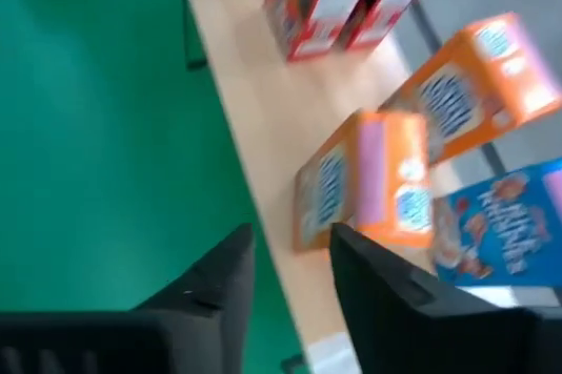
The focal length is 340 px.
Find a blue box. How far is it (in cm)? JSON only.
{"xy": [517, 222], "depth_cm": 21.6}
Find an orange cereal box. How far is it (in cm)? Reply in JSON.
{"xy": [369, 190], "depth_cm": 17.2}
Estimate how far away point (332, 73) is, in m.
0.34
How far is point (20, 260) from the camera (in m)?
0.37
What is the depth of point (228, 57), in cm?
31.8
